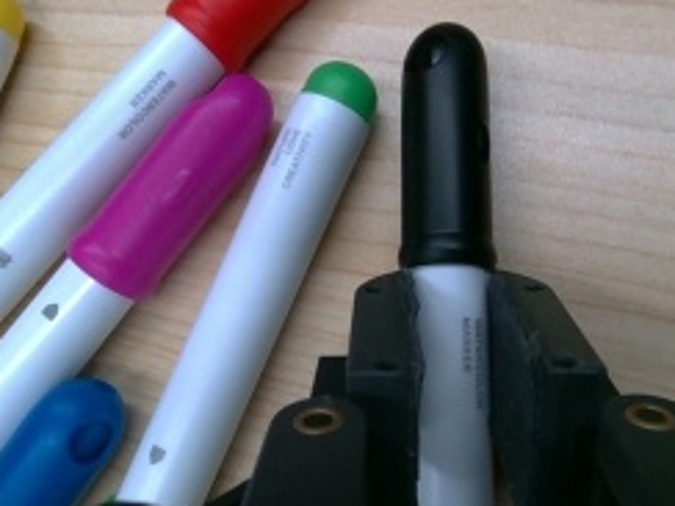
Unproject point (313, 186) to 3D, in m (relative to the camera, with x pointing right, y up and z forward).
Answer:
(-0.004, 0.012, 0.113)

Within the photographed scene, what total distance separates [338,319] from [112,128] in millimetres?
57

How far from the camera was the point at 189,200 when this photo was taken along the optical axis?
11.6cm

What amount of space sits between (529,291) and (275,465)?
0.04m

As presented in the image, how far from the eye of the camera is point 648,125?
0.11 meters

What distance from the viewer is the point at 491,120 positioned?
0.12 meters

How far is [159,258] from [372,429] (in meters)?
0.06

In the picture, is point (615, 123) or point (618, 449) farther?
point (615, 123)

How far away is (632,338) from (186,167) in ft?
0.29

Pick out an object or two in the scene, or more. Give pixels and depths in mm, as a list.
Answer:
- black-capped marker (446, 142): 89 mm

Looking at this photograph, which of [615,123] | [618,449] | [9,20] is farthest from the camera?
[9,20]

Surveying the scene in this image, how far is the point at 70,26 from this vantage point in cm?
14.7

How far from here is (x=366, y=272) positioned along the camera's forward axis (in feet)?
0.39

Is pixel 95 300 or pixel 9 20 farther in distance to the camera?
pixel 9 20

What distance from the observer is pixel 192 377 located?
0.11 metres

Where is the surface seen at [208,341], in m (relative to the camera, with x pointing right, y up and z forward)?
(-0.023, -0.016, 0.109)

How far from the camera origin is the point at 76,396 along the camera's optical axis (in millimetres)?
112

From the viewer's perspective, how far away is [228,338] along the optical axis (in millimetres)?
109
